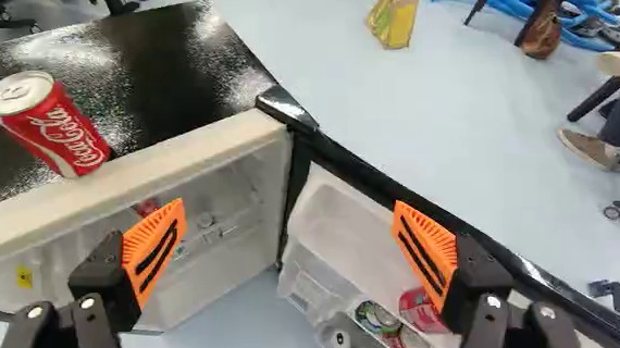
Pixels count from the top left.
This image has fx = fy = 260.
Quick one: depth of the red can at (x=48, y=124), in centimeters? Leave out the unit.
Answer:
24.4
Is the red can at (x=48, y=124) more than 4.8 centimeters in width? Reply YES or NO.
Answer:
YES
